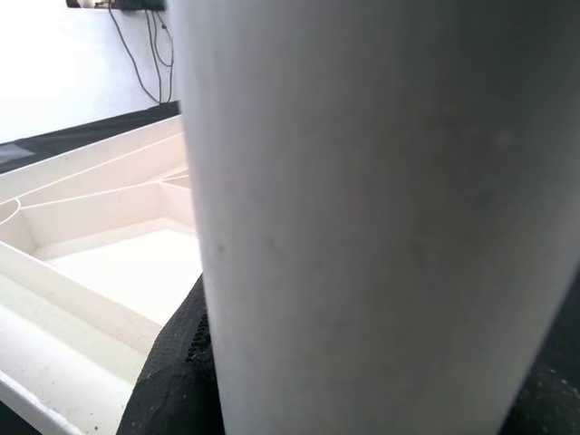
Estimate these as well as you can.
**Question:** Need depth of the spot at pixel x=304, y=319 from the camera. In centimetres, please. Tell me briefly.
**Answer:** The spot at pixel x=304, y=319 sits about 5.3 centimeters away.

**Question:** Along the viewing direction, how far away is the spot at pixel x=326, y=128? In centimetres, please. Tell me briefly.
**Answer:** About 4.3 centimeters.

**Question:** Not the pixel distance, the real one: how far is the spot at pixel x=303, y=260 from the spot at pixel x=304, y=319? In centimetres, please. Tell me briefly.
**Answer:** Best guess: 1.0 centimeters.

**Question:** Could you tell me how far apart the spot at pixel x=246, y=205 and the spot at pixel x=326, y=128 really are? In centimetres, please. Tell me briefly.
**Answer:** Somewhere around 1.5 centimeters.

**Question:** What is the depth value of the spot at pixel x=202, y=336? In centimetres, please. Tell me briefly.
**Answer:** Around 6.4 centimeters.

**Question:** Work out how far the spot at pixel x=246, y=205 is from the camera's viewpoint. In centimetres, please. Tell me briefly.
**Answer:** I'd say 5.0 centimeters.

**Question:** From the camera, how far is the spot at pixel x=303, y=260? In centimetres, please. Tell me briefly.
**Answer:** Close to 5.0 centimeters.

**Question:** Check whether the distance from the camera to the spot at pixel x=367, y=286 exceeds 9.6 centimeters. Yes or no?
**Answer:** No.

